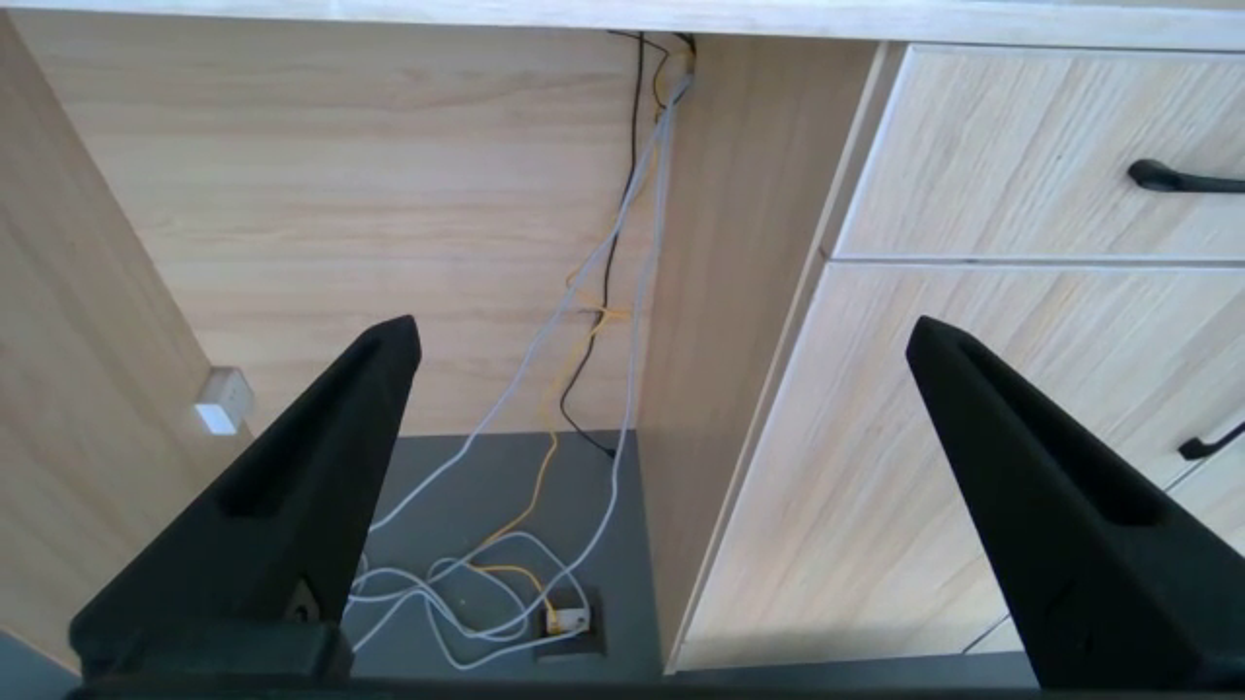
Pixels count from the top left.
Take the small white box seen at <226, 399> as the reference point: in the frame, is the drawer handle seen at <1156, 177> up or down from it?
up
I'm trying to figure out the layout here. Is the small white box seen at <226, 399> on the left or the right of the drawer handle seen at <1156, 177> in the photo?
left
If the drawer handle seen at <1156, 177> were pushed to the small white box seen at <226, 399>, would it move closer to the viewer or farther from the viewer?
farther
